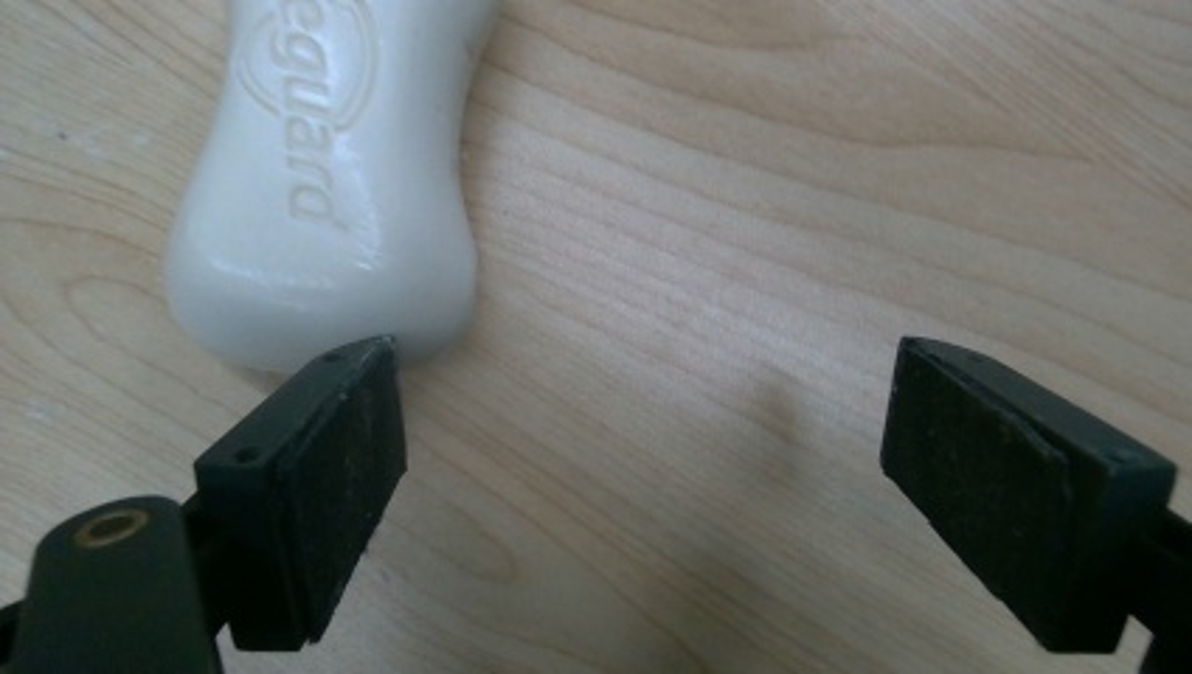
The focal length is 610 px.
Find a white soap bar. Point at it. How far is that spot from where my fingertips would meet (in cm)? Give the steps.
Where the fingertips would meet: at (643, 372), depth ≈ 11.2 cm
White soap bar: at (321, 259), depth ≈ 9.4 cm
Ahead = object depth − fingertip depth = 9.4 − 11.2 = -1.8 cm
Right of the fingertips ≈ -5.1 cm
Down from the fingertips ≈ -1.8 cm
Distance = √(ahead² + right² + down²) = √((-1.8)² + (-5.1)² + (-1.8)²) = 5.7 cm
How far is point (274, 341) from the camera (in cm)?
9.7
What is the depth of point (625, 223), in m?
0.124
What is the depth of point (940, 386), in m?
0.081
